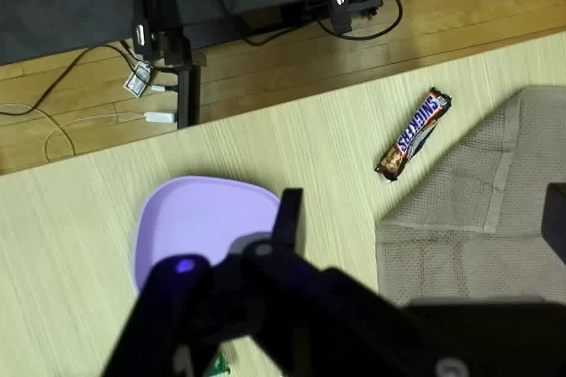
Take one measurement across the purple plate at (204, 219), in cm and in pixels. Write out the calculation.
Actual size ≈ 17.0 cm
Edges: (134, 244), (271, 192)
Apparent size = √((271 − 134)² + (244 − 192)²) = 147 px
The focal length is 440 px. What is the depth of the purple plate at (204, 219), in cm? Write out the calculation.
Distance = focal length × actual size ÷ apparent size = 440 × 17.0 ÷ 147 = 50.9 cm
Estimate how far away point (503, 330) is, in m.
0.086
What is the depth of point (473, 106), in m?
0.570
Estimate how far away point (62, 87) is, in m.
1.208
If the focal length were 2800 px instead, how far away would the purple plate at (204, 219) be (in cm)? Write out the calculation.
Distance = focal length × actual size ÷ apparent size = 2800 × 17.0 ÷ 147 = 323.8 cm
